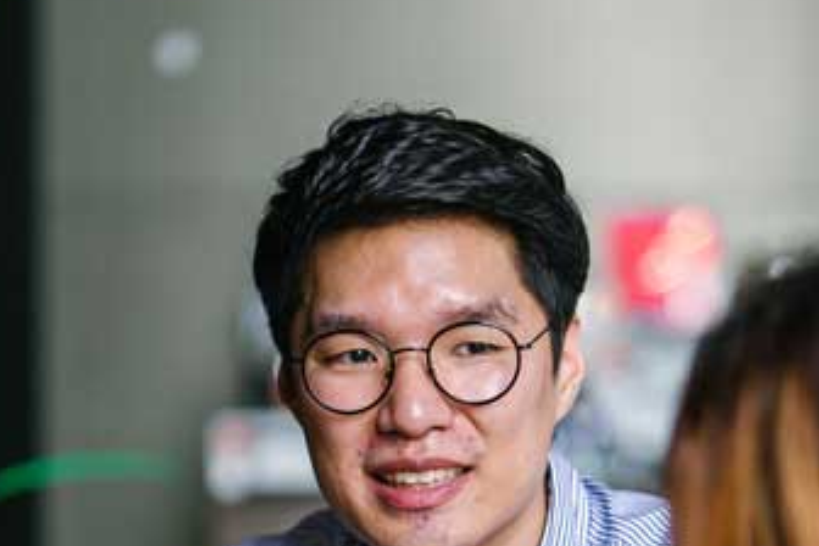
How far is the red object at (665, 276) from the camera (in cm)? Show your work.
Endpoints: (673, 206), (674, 330)
Physical size ≈ 19.3 cm
Size in the image = sqrt((674 - 673)^2 + (330 - 206)^2) = 124 px
Focal length ≈ 2560 px
Distance = focal length * physical size / size in the image = 2560 * 19.3 / 124 = 398.5 cm
